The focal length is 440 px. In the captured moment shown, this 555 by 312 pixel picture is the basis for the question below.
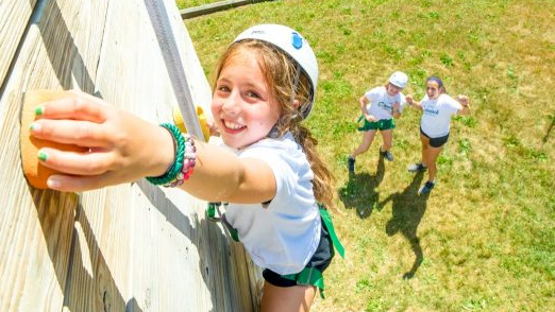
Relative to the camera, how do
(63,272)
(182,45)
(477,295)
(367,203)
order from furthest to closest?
(367,203)
(477,295)
(182,45)
(63,272)

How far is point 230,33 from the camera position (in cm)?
1017

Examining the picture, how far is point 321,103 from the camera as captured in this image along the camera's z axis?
317 inches

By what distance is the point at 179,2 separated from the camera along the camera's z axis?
1172cm

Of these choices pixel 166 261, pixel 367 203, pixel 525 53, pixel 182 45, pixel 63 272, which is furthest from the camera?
pixel 525 53

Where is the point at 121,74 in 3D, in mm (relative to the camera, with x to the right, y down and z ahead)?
(-681, -352, 1895)

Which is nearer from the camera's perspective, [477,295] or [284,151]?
[284,151]

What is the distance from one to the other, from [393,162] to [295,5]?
5.73m

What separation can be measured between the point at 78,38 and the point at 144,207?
64 centimetres

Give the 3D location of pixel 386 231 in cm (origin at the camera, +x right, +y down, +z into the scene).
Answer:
(147, 104, 597)

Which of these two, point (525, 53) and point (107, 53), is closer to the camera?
point (107, 53)

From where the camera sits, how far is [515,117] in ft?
24.7

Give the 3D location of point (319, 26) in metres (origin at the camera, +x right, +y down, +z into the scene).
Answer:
(0.93, -2.93, 10.14)

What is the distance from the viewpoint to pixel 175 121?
2.45m

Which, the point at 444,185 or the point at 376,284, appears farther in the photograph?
the point at 444,185

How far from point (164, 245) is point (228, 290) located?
83 cm

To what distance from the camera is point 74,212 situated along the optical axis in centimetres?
107

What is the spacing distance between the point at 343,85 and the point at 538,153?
3405 millimetres

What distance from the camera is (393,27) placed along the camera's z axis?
990cm

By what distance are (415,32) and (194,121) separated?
329 inches

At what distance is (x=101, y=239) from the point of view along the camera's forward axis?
3.92 ft

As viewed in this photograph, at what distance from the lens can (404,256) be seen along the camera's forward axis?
18.5ft

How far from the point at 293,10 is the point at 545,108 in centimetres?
588
